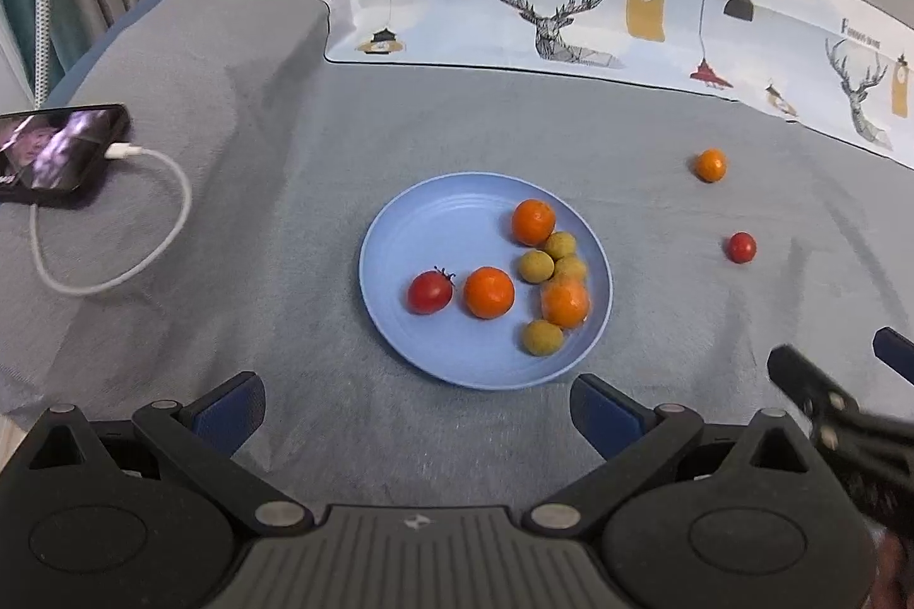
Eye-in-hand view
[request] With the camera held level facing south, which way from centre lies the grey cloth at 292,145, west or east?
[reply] east
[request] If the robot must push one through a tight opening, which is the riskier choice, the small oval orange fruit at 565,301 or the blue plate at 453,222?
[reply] the blue plate
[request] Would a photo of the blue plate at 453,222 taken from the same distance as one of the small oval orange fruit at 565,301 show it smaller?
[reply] no
